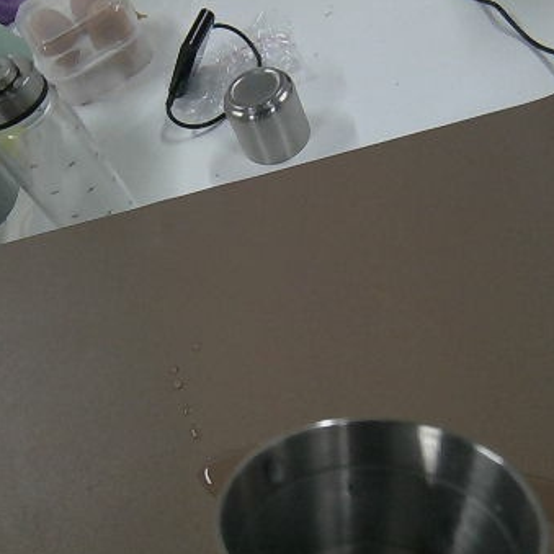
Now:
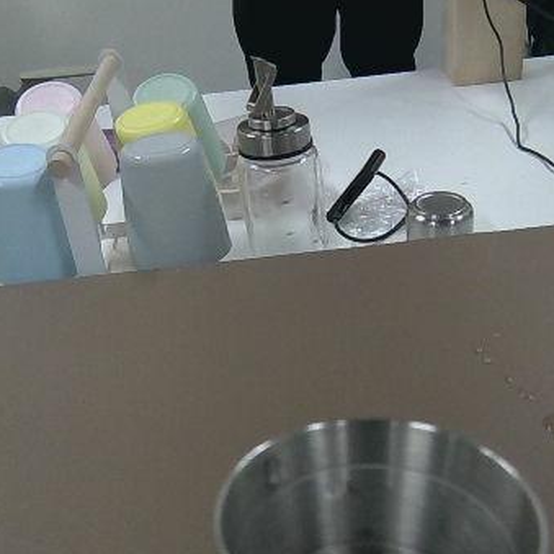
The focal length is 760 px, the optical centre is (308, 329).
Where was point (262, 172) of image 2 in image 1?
[1, 140]
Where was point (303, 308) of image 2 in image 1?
[32, 314]
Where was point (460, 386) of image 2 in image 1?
[142, 420]
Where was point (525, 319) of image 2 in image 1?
[231, 318]
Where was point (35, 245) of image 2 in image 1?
out of view
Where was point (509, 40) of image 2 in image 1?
out of view
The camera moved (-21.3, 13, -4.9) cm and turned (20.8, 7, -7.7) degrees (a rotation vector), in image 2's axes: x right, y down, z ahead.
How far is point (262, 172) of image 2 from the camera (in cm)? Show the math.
In image 1: (1, 140)
Lens distortion: small
With the camera's turn undone = (1, 140) rotated by (-20.8, -7, 7.7) degrees = (-90, 370)
Parallax in x = -90 - 262 = -352 px
Pixels from centre = -90 - 308 = -398 px
Depth = (focal length * move right - pixels from centre * move ahead) / parallax = (760 * (-21.3) - (-398) * (-4.9)) / (-352) = (-16188 - 1950.2) / (-352) = -18138.2 / (-352) = 51.5 cm
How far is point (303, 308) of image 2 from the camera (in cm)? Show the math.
In image 1: (32, 314)
Lens distortion: small
With the camera's turn undone = (32, 314) rotated by (-20.8, -7, 7.7) degrees = (-112, 558)
Parallax in x = -112 - 303 = -415 px
Pixels from centre = -112 - 308 = -420 px
Depth = (focal length * move right - pixels from centre * move ahead) / parallax = (760 * (-21.3) - (-420) * (-4.9)) / (-415) = (-16188 - 2058) / (-415) = -18246 / (-415) = 44.0 cm
